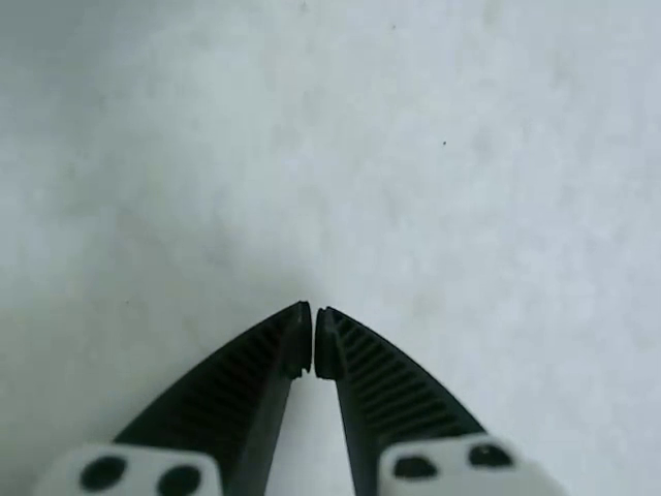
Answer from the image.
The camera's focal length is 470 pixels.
Please tell me whether the point at column 549, row 233 or the point at column 383, row 390 is farther from the camera. Answer in a sentence.
My answer is the point at column 549, row 233.

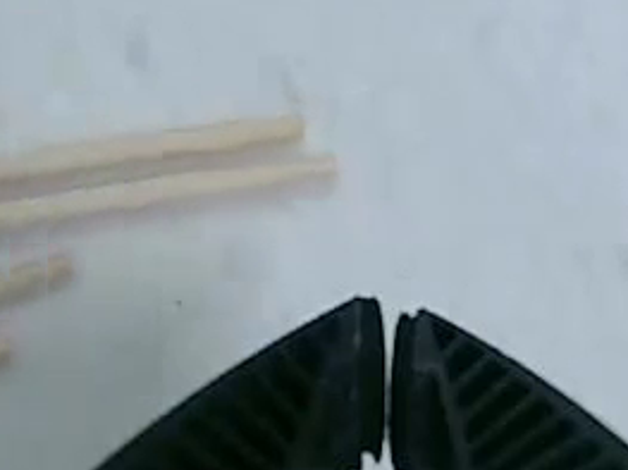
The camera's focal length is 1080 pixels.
Please tell me whether the point at column 397, row 385 or the point at column 242, row 308 is farther from the camera. Answer in a sentence.
My answer is the point at column 242, row 308.

